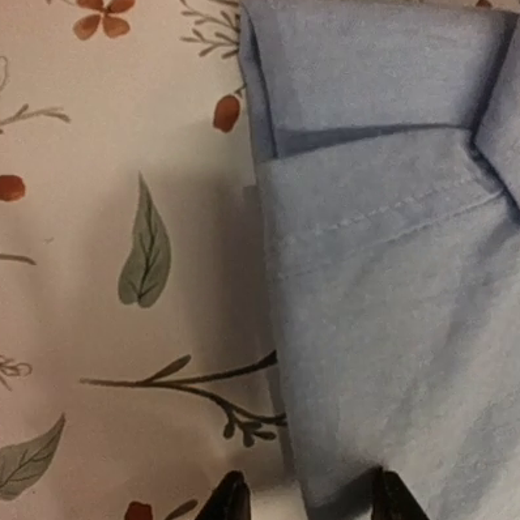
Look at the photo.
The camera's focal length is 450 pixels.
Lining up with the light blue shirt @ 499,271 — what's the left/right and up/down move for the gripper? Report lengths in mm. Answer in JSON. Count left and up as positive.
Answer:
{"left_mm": -41, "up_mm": 46}
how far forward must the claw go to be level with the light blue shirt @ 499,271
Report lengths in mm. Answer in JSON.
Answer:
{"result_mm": 21}
